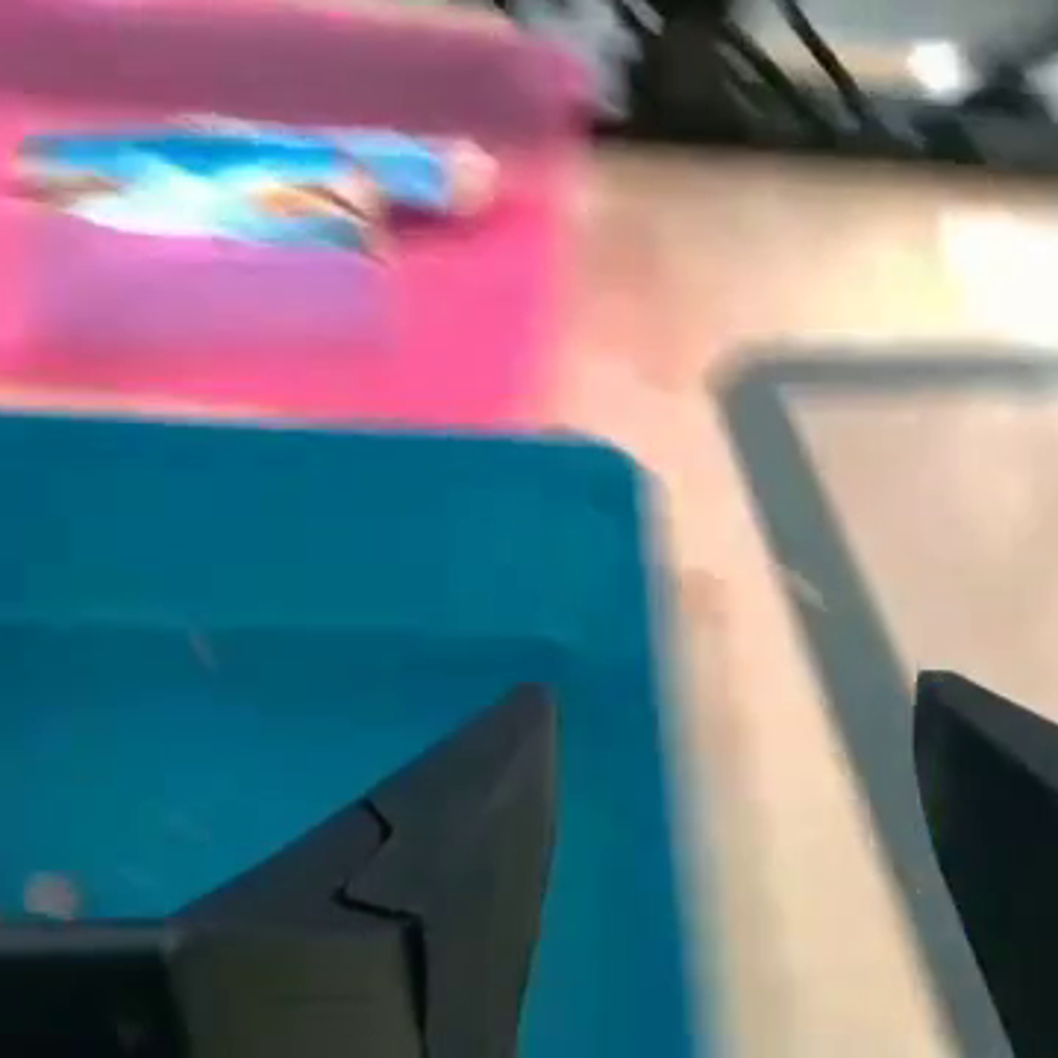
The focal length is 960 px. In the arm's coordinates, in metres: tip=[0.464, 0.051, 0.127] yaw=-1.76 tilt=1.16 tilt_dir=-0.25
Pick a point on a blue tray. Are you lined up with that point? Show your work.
Blue tray: at (89, 636)
Spot straight below the gripper: below the picture
Gap right in the picture ≈ -0.147 m
Gap up in the picture ≈ 0.102 m
Picture right, in the arm's axes = (cos(yaw), sin(yaw)) = (cos(-1.76), sin(-1.76)) = (-0.188, -0.982)
Picture up, in the arm's axes = (-sin(yaw), cos(yaw)) = (0.982, -0.188)
Move = gap right × picture right + gap up × picture up = -0.147 × (-0.188, -0.982) + 0.102 × (0.982, -0.188) = (0.128, 0.125) m
Goal = tip + move = (0.464, 0.051) + (0.128, 0.125) = (0.592, 0.176) m
Length of the move = √(0.128² + 0.125²) = 0.179 m
Lined up (within 0.02 m)? 0.179 ≥ 0.02, so no
